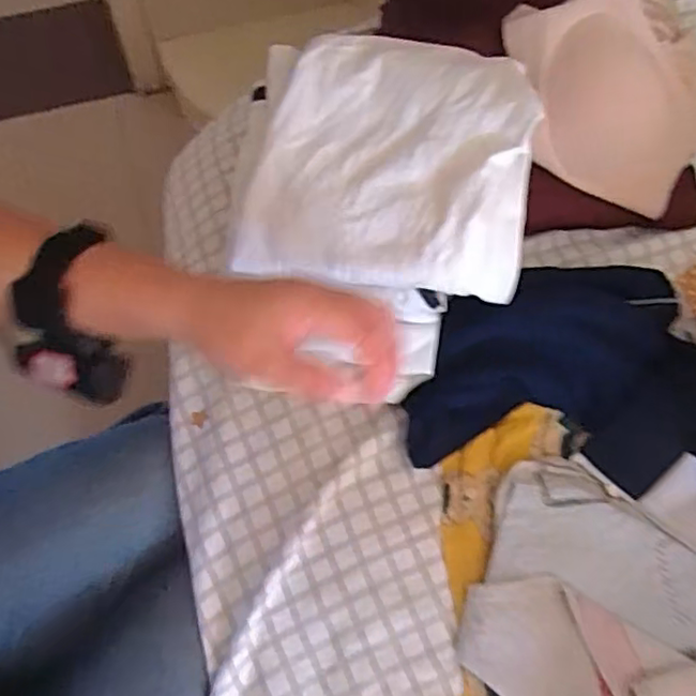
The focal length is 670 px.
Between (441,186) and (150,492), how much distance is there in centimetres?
33.5

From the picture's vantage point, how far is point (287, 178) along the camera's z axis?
0.51 m

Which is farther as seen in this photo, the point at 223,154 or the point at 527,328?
the point at 223,154

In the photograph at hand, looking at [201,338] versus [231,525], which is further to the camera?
[231,525]

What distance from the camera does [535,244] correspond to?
636 millimetres

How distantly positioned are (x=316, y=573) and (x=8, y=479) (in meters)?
0.27

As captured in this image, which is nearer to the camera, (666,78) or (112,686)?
(112,686)

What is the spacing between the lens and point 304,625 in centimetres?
49.6

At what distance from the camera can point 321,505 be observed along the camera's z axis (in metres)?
0.51

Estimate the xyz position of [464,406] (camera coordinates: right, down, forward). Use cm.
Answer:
(9.1, 4.6, 52.3)

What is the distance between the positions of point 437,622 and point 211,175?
439mm

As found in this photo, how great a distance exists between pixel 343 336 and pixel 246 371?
0.186 ft

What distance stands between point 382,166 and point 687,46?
1.101ft

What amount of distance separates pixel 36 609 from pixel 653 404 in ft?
1.64

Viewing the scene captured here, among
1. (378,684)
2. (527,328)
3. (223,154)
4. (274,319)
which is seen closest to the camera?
(274,319)

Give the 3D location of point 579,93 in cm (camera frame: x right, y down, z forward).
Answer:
(20.3, -22.2, 58.4)

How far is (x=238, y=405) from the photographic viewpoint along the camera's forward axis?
0.56 meters

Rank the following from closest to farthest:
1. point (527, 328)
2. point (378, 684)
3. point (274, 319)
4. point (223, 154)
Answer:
point (274, 319) < point (378, 684) < point (527, 328) < point (223, 154)

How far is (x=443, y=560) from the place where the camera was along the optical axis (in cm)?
50.5

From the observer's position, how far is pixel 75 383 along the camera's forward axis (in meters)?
0.42

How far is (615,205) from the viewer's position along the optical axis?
0.61 metres

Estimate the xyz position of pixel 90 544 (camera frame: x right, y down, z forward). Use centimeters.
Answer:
(-20.0, 15.2, 51.8)

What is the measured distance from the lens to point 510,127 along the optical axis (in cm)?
46.7
